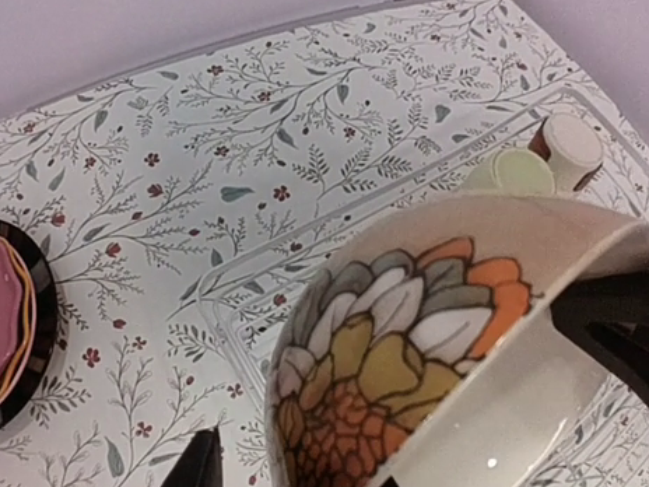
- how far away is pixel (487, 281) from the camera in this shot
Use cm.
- about 7.4 centimetres
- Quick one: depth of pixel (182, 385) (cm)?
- about 37.1 centimetres
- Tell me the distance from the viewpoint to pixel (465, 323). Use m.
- about 0.071 metres
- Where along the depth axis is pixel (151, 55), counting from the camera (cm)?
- about 53.8 centimetres
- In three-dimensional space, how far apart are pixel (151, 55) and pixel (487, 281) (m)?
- about 0.576 metres
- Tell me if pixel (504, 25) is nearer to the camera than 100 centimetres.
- yes
